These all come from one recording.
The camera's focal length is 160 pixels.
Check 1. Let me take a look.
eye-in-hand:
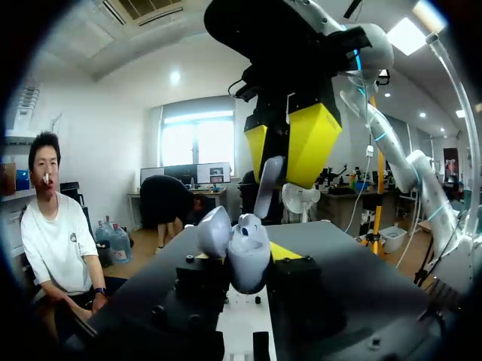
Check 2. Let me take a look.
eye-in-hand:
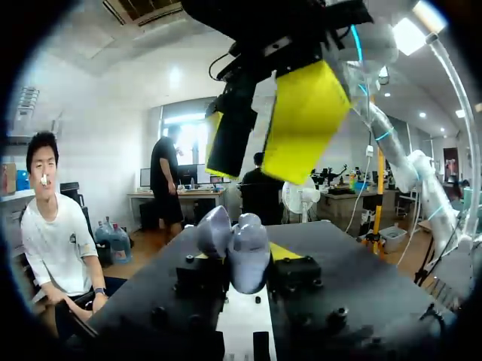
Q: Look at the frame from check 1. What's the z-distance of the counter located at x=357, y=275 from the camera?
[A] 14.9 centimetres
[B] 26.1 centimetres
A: B
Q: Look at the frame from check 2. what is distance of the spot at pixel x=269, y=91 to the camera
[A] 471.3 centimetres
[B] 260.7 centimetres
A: B
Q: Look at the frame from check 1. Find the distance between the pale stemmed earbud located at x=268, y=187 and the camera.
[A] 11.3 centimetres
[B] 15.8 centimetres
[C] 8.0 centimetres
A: C
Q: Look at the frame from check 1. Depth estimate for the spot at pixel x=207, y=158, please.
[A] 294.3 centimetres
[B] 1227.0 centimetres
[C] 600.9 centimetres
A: A
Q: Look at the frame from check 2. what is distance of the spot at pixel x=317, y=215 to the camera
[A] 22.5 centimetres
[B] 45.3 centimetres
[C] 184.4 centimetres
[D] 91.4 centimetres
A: C
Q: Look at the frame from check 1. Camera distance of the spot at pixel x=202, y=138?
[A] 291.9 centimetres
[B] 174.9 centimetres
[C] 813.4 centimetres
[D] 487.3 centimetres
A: A
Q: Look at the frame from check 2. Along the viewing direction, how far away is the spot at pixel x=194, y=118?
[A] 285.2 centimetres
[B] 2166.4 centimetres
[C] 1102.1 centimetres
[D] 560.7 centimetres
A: A
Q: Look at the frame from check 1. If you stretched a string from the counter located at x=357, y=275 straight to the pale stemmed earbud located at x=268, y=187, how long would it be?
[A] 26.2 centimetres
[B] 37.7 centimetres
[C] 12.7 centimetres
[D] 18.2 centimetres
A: B
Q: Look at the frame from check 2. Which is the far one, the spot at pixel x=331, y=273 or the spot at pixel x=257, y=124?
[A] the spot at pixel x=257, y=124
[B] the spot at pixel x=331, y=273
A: A
